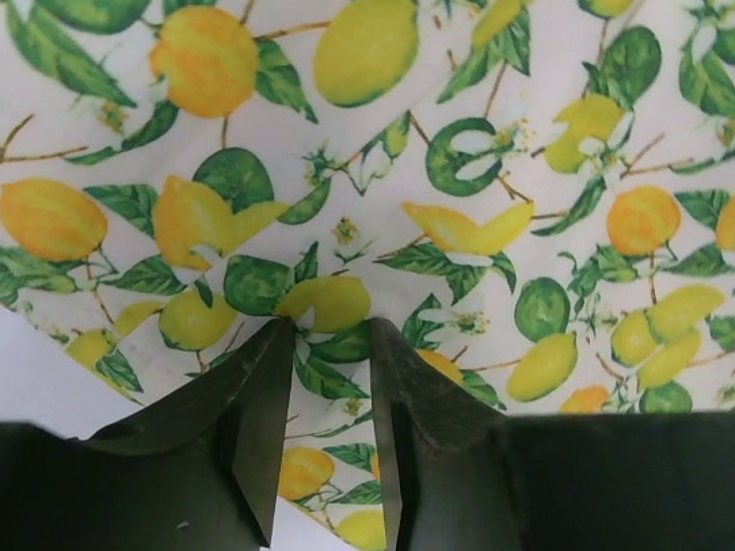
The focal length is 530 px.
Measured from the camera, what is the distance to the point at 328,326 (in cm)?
14.4

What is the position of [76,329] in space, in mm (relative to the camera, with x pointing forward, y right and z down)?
(132, -74, 14)

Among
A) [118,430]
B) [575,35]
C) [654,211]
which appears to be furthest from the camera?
[654,211]

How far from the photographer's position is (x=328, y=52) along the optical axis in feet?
0.377

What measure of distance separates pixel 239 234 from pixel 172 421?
0.061 metres

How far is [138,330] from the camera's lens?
13.5 cm

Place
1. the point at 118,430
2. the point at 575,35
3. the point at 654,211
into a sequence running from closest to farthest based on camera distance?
1. the point at 118,430
2. the point at 575,35
3. the point at 654,211

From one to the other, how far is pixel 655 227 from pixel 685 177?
0.015 m

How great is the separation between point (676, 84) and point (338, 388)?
120 millimetres

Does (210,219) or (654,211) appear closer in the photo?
(210,219)

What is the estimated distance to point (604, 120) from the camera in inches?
5.27

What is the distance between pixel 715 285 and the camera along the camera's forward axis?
0.164 meters

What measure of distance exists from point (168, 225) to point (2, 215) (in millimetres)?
37

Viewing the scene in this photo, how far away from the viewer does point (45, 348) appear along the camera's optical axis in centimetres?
13.4

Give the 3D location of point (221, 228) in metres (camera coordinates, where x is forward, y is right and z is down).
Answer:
(0.127, -0.035, -0.011)

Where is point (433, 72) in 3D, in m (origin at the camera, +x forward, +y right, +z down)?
(0.121, 0.015, -0.046)

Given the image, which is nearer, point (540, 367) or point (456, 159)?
point (456, 159)

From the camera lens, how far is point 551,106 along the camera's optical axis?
130 mm

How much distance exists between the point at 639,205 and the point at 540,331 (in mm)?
44

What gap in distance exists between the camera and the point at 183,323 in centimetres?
13.6

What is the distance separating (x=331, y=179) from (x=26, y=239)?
72mm

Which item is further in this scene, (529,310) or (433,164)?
(529,310)

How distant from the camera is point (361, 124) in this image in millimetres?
123
